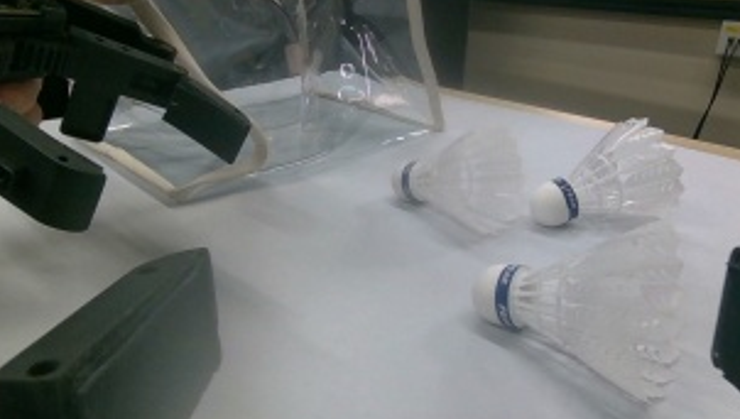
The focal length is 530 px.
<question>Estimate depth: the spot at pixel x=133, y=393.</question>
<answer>63 millimetres</answer>
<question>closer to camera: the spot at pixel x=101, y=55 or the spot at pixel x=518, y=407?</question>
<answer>the spot at pixel x=518, y=407</answer>
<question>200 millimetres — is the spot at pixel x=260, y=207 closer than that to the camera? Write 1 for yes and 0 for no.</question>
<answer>0</answer>
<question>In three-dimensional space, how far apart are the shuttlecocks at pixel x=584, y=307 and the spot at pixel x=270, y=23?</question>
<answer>280 millimetres</answer>
